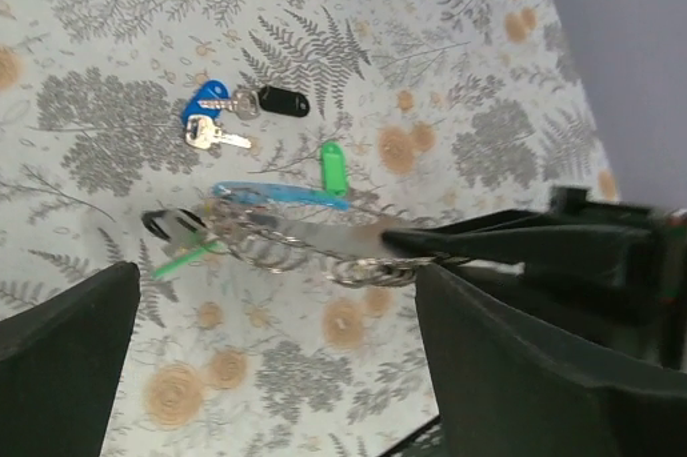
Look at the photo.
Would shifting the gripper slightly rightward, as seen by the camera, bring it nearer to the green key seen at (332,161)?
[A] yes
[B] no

A

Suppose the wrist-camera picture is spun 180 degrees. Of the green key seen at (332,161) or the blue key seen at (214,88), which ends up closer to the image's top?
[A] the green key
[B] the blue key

A

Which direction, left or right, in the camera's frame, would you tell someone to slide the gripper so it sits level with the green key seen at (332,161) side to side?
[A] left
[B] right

B

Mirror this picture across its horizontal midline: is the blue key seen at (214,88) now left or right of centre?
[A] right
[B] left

B

